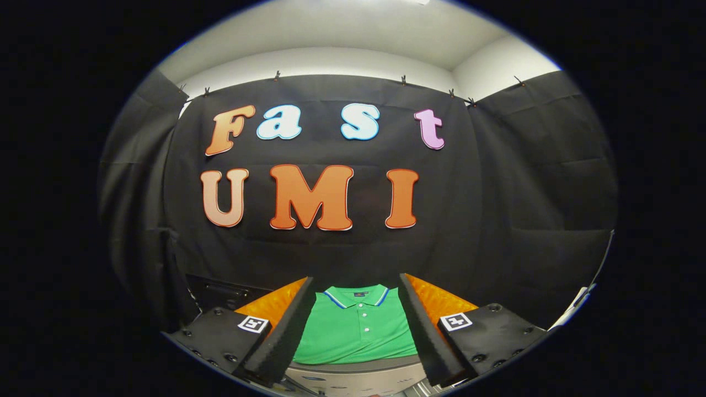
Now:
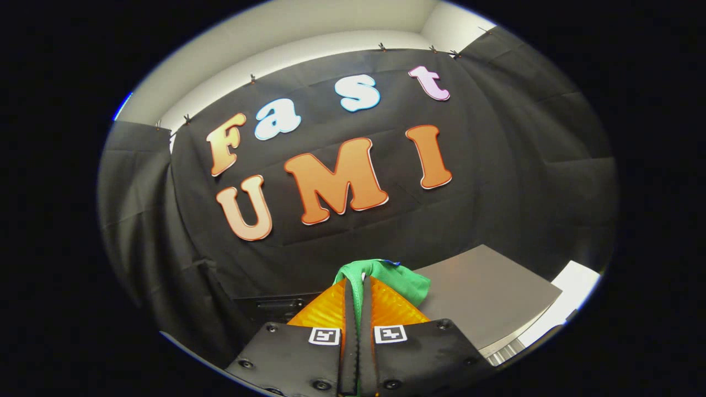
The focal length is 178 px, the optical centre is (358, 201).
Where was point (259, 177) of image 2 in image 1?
[245, 172]
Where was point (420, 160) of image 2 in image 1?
[391, 200]
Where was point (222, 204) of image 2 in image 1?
[203, 183]
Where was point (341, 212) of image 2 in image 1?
[306, 226]
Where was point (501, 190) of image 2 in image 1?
[459, 242]
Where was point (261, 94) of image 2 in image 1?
[278, 93]
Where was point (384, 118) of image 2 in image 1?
[373, 153]
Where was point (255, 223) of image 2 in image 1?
[227, 210]
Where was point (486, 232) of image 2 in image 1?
[433, 276]
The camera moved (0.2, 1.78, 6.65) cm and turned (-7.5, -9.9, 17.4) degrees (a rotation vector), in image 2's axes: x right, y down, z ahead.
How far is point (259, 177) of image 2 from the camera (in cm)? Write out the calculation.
Same point in image 1: (245, 172)
Lens distortion: too large to triangulate
Estimated depth ≈ 68.4 cm
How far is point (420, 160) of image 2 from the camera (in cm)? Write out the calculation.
Same point in image 1: (391, 200)
Lens distortion: too large to triangulate
Estimated depth ≈ 69.3 cm
